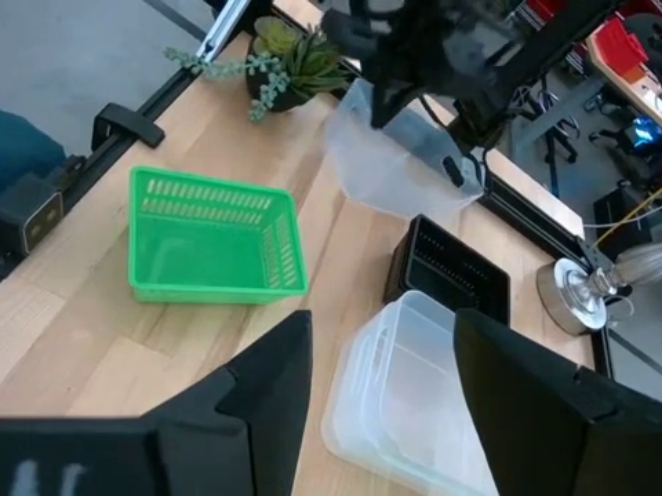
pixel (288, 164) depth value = 21.8 in
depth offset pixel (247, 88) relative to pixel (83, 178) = 6.9 in
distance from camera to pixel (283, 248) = 17.3 in
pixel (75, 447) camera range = 1.4 in
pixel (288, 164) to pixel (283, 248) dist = 6.1 in
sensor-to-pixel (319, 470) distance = 15.2 in
